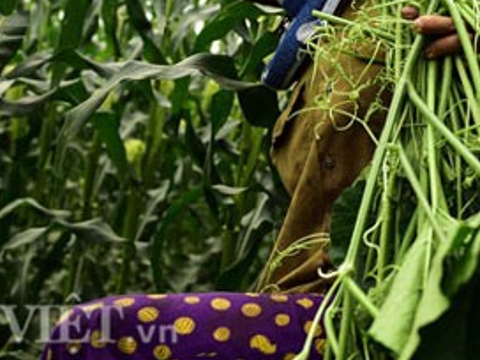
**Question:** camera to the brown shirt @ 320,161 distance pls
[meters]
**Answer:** About 2.23 m

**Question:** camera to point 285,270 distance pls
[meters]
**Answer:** About 2.27 m

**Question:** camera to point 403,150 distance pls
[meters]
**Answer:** About 1.88 m

